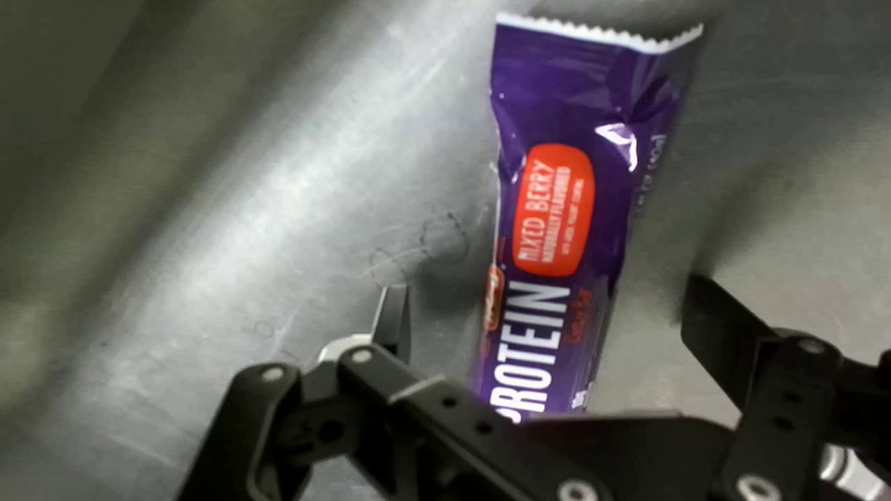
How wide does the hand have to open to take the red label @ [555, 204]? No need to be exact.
2cm.
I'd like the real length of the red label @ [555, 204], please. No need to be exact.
4cm.
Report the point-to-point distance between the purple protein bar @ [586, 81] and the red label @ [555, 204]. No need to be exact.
3cm.
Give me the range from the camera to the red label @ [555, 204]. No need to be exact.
13cm.
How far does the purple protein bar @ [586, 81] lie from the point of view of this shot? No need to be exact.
12cm.
